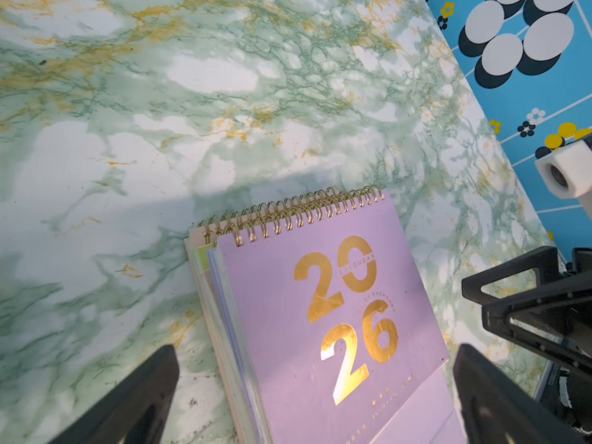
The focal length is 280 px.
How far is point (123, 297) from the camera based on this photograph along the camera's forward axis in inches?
7.41

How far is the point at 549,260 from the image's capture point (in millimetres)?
226

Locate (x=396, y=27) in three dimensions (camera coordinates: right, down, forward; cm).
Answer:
(18.2, -33.0, 47.8)

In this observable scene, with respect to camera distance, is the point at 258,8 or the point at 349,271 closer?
the point at 349,271

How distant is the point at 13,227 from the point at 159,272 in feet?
0.26

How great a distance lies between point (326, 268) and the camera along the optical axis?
18.9 centimetres

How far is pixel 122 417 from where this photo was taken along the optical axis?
7.7 centimetres

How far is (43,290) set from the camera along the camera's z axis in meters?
0.17

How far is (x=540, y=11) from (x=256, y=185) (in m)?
0.69

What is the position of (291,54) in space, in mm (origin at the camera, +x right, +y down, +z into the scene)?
(-4, -187, 322)

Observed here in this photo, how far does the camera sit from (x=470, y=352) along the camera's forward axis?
0.09 metres

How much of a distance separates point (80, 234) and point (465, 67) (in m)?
0.80

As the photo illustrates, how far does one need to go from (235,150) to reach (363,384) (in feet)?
0.64

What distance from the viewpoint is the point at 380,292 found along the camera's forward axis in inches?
8.19

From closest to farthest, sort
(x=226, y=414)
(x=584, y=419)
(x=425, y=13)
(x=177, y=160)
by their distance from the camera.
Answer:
(x=226, y=414) < (x=177, y=160) < (x=584, y=419) < (x=425, y=13)

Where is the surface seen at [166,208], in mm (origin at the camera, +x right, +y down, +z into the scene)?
(-95, -10, 213)

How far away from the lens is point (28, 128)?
0.18 metres

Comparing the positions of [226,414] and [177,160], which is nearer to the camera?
[226,414]

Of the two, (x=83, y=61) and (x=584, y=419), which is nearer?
(x=83, y=61)

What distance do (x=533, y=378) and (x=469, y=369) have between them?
426mm

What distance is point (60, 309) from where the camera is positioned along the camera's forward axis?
6.81 inches

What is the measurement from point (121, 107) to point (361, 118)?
0.26m

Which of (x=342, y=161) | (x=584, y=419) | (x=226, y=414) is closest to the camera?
(x=226, y=414)
